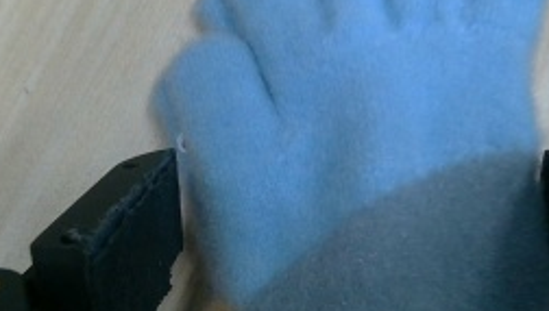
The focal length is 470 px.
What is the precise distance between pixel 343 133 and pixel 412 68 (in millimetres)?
21

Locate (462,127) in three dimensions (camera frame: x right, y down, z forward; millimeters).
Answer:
(38, -6, 92)

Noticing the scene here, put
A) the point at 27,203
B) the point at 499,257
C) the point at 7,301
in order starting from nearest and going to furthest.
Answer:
the point at 7,301 < the point at 499,257 < the point at 27,203

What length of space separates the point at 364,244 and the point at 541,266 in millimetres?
33

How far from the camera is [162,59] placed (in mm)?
124

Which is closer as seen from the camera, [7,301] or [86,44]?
[7,301]

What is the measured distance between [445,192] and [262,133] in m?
0.04

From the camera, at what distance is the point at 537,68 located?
0.414ft

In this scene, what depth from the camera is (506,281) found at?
0.264 ft

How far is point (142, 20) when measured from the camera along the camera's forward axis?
0.13 metres

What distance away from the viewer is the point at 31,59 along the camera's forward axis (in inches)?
4.86

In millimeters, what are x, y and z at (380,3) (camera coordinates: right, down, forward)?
(23, -34, 102)

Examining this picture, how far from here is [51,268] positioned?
0.06m

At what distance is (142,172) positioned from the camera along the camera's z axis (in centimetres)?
8.2

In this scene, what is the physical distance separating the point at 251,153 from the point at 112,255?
35 millimetres

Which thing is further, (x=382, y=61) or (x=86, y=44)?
(x=86, y=44)

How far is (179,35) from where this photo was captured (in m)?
0.13
